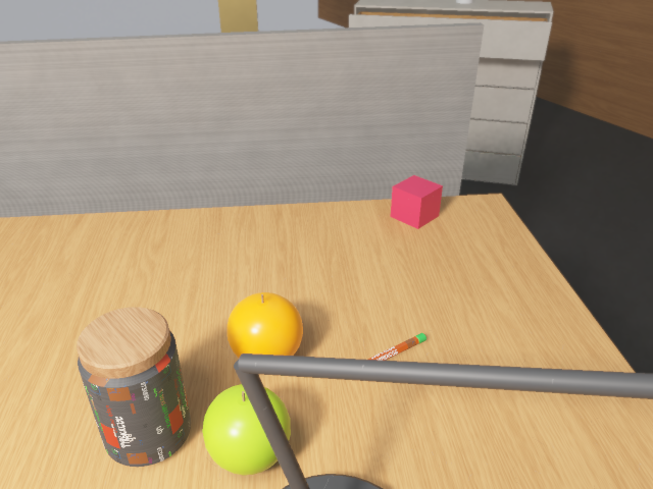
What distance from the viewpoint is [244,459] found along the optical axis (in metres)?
0.472

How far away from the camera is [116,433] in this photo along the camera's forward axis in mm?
483

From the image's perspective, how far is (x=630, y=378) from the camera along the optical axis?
0.275 metres

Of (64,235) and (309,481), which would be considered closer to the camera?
(309,481)

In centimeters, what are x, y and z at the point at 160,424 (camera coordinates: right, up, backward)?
(-14.6, -15.8, -49.0)

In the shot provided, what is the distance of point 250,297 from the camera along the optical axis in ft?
1.986

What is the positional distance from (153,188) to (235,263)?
1.440ft

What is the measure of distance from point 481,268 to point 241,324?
14.15 inches

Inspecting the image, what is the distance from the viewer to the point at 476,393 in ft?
1.945

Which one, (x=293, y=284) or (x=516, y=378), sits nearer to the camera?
(x=516, y=378)

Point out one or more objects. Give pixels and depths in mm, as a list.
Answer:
- jar (135, 385): 454 mm
- cube (415, 201): 843 mm

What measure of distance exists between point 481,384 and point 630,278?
1889mm

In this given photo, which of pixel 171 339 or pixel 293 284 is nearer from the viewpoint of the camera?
pixel 171 339

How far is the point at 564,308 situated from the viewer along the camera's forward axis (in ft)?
2.327

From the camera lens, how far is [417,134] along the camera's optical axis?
3.705 ft

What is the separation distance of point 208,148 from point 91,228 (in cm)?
31.9

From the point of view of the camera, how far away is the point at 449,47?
3.415 ft

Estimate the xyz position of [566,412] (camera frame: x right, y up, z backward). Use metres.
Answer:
(0.237, -0.166, -0.575)
